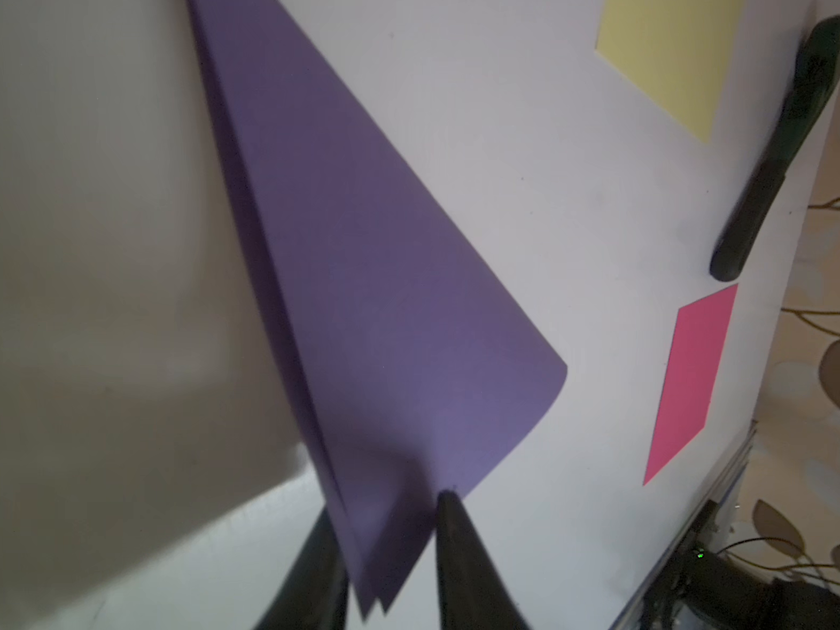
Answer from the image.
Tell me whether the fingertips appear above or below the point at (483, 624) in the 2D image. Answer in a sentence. The fingertips appear above the point at (483, 624) in the 2D image.
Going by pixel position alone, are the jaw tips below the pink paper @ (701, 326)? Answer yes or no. Yes.
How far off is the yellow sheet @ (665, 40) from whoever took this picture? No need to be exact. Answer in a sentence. Its depth is about 170 mm.
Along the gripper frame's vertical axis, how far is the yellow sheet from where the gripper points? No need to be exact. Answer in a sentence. Nudge it 118 mm up.
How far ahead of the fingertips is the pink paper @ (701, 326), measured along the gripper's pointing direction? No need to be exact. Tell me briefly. Approximately 198 mm.
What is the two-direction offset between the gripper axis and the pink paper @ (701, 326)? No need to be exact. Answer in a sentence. Shift 257 mm right and 59 mm down.
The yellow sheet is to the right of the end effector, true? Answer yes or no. yes
